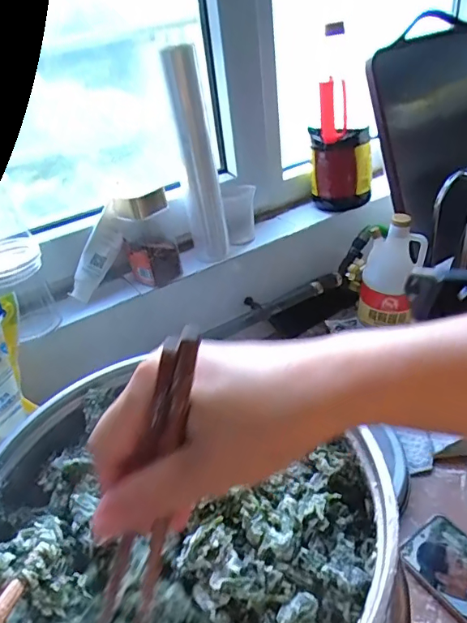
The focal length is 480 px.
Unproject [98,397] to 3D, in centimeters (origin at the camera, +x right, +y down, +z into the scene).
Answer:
(-10.3, 6.6, 36.5)

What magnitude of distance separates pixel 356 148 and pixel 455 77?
0.242 m

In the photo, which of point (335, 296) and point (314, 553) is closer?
point (314, 553)

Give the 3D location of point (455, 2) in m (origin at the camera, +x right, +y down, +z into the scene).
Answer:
(0.581, -0.811, 1.259)

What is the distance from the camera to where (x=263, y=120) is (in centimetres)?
81.2

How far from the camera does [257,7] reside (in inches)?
28.41

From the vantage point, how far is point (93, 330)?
716 mm

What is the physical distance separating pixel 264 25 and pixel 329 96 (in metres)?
0.145

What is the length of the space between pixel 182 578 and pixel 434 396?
0.179 meters

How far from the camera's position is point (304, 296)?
81.6 cm

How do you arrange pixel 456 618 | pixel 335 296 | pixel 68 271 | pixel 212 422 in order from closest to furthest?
1. pixel 212 422
2. pixel 456 618
3. pixel 68 271
4. pixel 335 296

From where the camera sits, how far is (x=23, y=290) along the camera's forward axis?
64.0 centimetres

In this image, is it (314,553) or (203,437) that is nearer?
(203,437)

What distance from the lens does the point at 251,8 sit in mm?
720

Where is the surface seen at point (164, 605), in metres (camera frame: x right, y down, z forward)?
(-0.039, 0.166, 0.272)

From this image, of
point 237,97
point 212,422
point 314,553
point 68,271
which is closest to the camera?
point 212,422

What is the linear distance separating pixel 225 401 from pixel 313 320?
0.717m

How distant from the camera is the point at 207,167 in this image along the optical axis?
28.11 inches

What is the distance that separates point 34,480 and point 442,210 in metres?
0.751

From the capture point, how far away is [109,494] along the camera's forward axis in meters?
0.201

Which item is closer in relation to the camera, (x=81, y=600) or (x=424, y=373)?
(x=424, y=373)

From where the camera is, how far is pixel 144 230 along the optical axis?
2.356ft

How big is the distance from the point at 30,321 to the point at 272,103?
52.5cm
